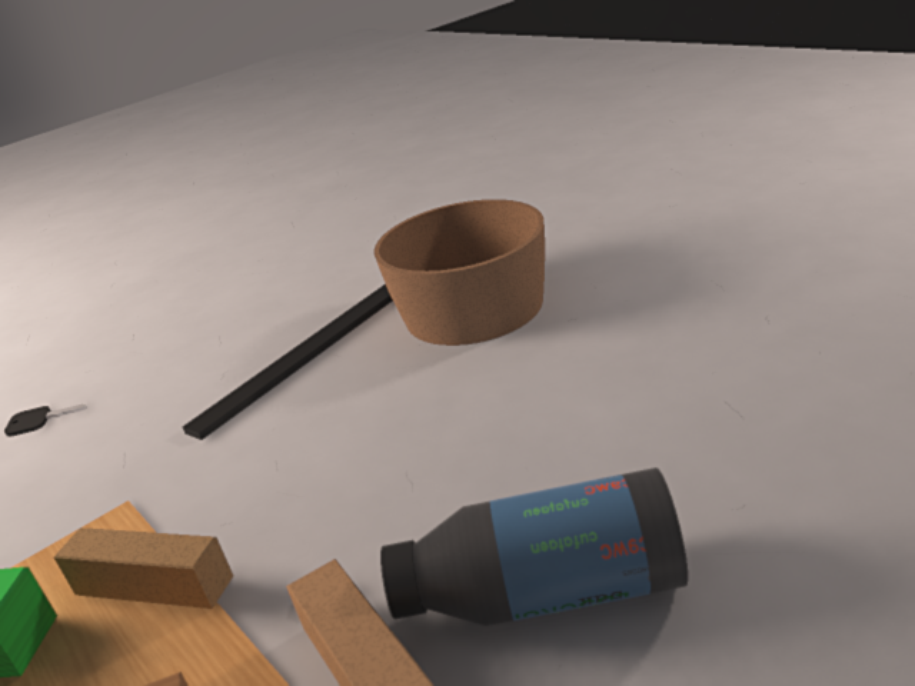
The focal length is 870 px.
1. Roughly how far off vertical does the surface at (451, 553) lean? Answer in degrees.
52
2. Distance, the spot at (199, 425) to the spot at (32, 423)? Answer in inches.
5
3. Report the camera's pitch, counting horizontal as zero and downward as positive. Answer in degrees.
29
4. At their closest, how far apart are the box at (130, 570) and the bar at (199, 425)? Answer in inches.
4
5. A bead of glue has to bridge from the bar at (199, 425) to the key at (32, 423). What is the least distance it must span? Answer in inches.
4
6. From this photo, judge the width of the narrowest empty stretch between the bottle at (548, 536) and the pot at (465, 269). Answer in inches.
8
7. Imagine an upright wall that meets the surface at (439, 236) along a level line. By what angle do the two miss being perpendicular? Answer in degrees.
82
